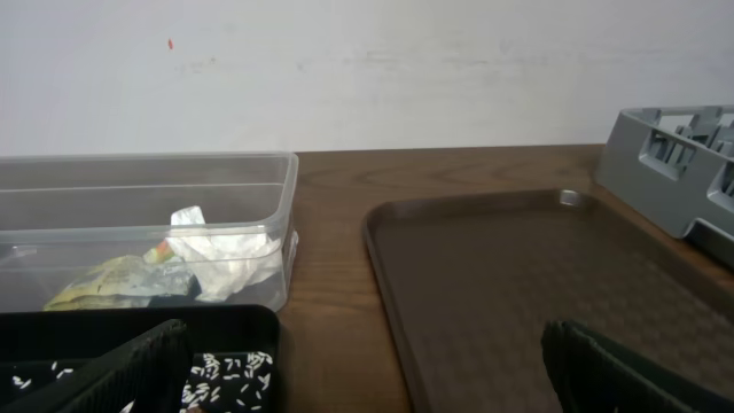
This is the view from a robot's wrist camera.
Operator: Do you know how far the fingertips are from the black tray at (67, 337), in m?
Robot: 0.29
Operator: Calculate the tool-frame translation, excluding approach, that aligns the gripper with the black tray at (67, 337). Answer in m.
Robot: 0.22 left, then 0.13 down
